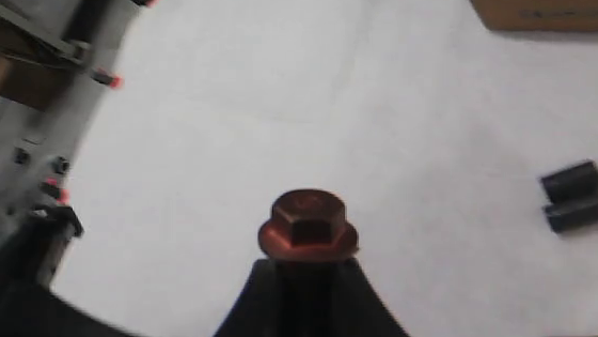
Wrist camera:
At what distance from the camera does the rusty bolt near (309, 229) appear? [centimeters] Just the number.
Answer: 10.0
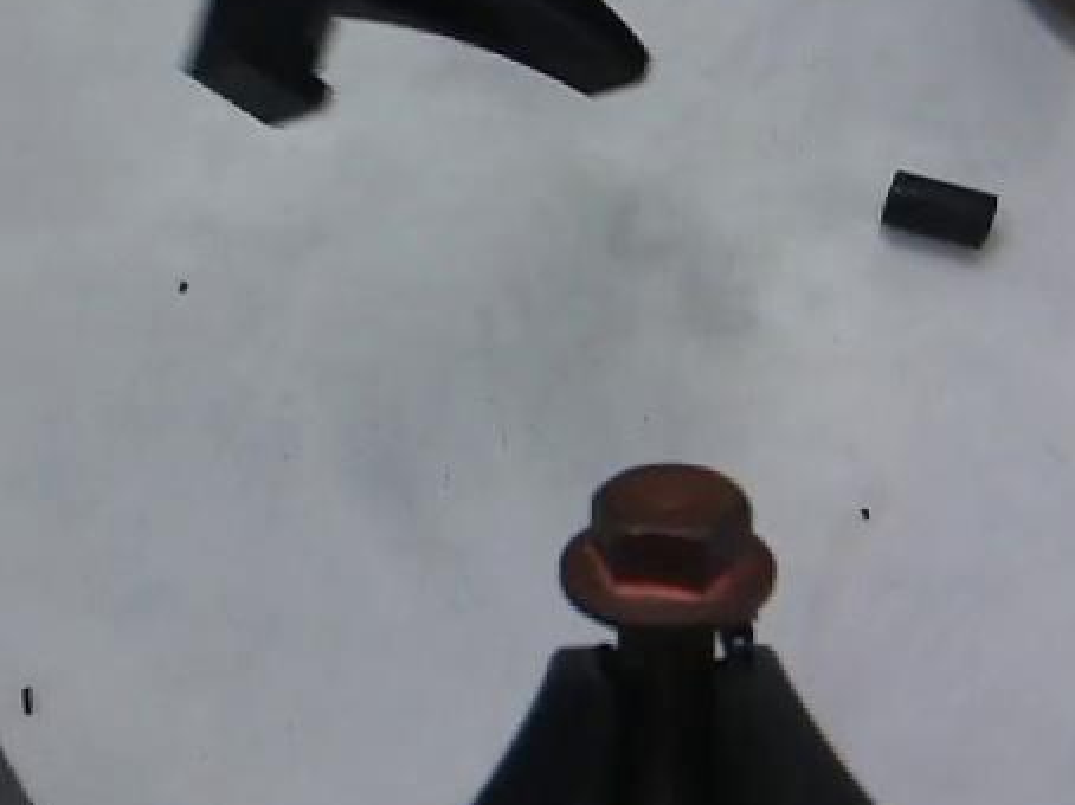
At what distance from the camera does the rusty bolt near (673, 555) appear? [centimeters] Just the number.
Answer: 9.8
